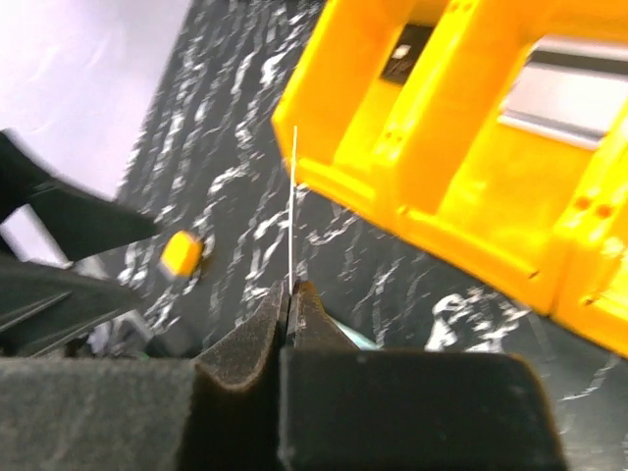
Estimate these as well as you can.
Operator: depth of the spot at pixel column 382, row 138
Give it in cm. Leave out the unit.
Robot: 27.7
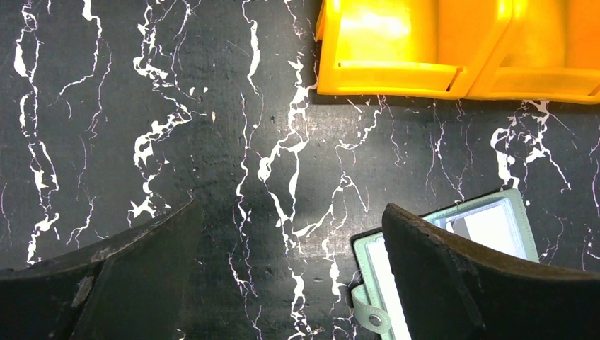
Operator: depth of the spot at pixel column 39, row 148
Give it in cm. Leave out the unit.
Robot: 25.8
